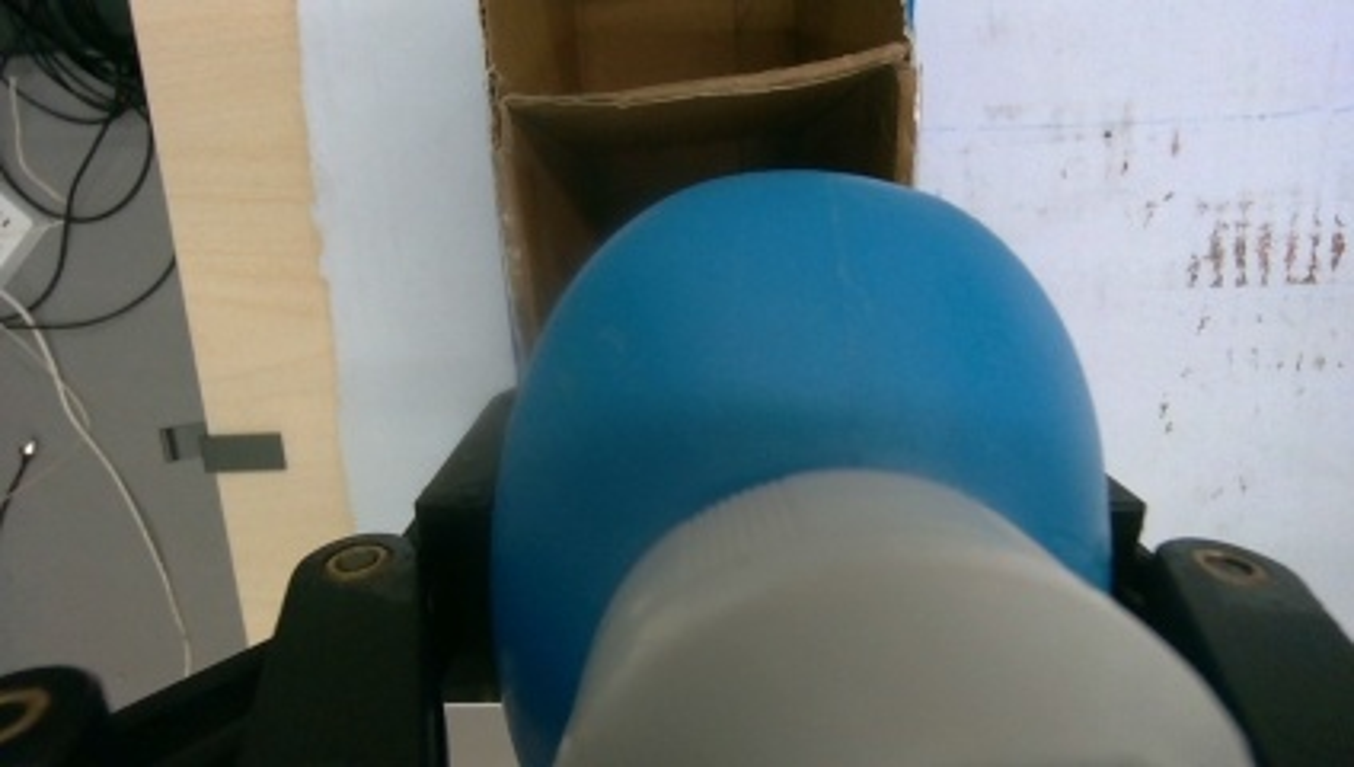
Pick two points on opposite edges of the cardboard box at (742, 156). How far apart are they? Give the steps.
Physical size: about 10.1 cm
Edge pixels: (496, 176), (916, 142)
Size in the image = sqrt((916 - 496)^2 + (176 - 142)^2) = 421 px
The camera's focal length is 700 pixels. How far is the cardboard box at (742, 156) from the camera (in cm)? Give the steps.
Depth = focal length * physical size / size in the image = 700 * 10.1 / 421 = 16.8 cm
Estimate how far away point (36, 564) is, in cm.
109.0
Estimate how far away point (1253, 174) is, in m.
0.320
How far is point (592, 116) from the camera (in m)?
0.188
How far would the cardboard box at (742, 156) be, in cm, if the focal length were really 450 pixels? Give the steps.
Depth = focal length * physical size / size in the image = 450 * 10.1 / 421 = 10.8 cm
